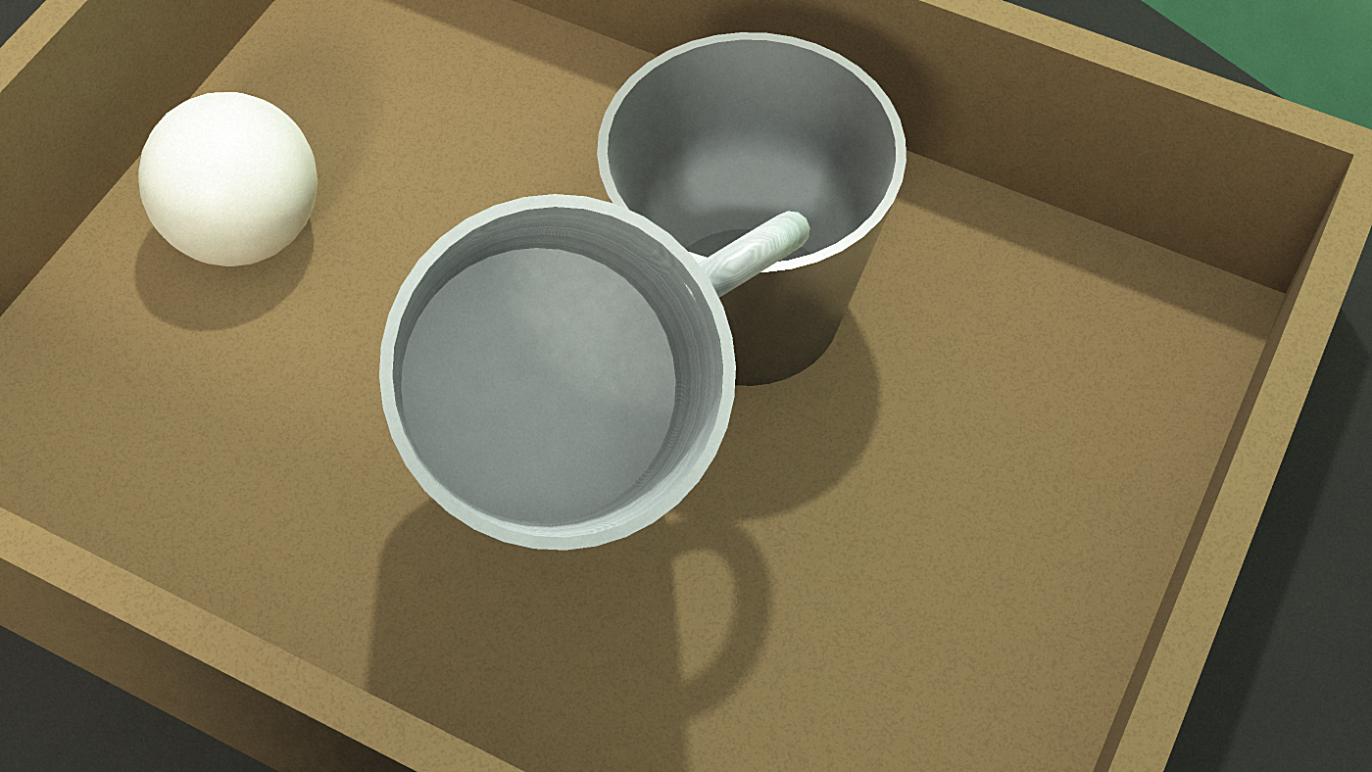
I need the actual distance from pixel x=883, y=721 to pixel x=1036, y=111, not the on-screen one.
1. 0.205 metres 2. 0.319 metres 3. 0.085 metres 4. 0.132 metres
1
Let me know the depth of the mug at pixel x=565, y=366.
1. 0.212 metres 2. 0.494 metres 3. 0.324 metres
2
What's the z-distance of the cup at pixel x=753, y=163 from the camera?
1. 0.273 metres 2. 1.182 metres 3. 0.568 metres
3
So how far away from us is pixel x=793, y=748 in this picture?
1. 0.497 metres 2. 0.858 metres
1
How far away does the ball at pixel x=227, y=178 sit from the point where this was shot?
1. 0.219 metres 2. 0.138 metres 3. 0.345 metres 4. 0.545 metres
4
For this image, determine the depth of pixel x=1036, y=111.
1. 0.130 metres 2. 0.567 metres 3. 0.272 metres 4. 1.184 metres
2
